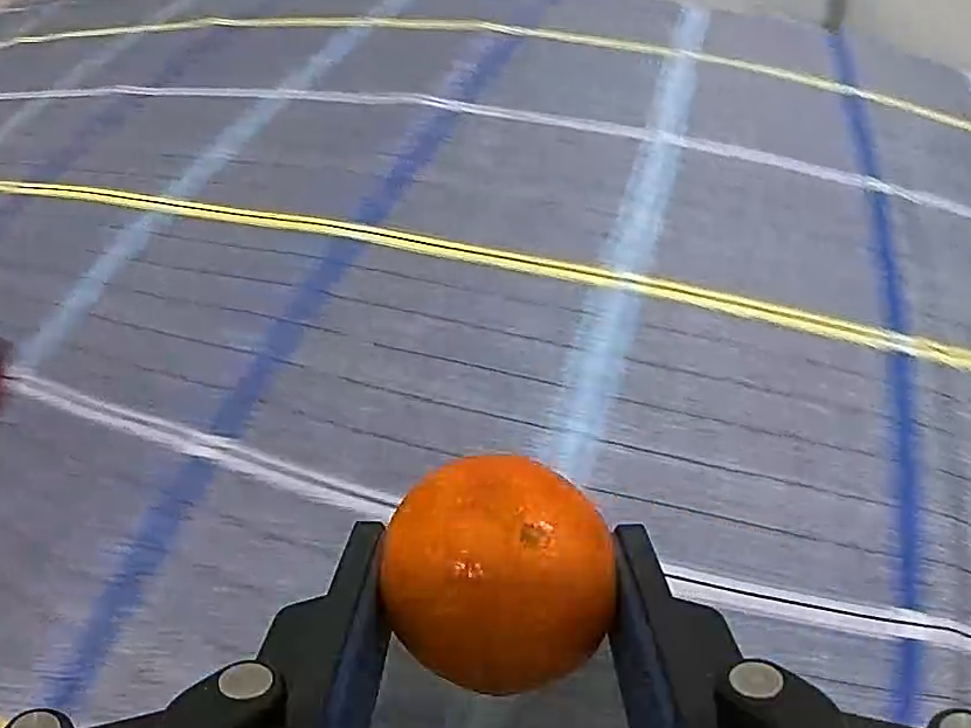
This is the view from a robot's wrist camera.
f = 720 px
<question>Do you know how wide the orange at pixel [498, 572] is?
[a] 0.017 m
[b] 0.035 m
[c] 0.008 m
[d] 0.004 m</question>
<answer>[b]</answer>
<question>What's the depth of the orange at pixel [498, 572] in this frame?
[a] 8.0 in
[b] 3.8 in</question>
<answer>[b]</answer>
